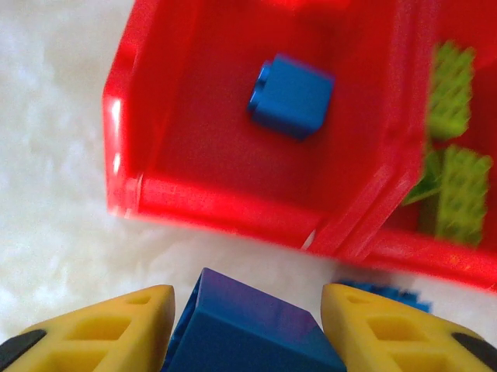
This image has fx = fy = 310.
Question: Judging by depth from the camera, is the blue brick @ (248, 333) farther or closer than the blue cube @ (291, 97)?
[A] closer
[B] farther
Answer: [A]

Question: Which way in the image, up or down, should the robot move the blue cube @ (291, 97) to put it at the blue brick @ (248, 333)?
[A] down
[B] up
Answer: [A]

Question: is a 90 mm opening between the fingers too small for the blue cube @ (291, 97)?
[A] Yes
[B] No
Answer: [B]

